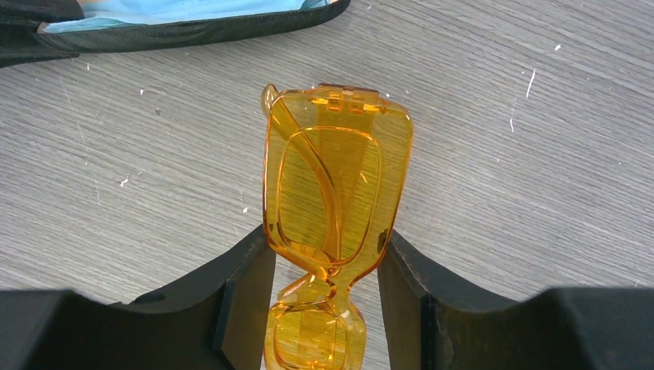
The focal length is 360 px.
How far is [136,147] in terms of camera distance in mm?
221

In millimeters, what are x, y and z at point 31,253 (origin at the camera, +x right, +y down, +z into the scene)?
(-194, 45, 232)

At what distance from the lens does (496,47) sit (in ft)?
0.682

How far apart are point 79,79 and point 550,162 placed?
0.960 ft

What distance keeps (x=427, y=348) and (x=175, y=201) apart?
0.194 meters

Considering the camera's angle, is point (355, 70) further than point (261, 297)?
Yes

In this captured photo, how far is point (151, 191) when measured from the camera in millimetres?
225

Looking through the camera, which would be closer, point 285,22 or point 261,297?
point 261,297

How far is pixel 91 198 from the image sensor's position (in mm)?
226

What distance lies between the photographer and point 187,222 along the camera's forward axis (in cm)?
22.7

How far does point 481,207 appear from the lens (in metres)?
0.221

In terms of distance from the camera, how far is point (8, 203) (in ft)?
0.747

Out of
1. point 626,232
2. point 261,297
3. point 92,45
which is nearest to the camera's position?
point 261,297

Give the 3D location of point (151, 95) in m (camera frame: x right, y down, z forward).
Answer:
(-0.107, -0.054, 0.216)

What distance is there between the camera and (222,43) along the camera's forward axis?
0.693 ft

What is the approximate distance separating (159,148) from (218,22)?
84 mm

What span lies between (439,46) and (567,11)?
7.6 cm

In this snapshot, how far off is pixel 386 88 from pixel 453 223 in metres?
0.094

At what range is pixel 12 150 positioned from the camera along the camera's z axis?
0.732 ft

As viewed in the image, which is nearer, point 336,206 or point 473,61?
point 336,206

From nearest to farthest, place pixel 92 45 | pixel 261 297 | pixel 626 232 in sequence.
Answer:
pixel 261 297
pixel 92 45
pixel 626 232

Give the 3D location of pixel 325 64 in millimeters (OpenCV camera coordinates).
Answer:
(-1, -72, 212)

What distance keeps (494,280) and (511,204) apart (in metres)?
0.051
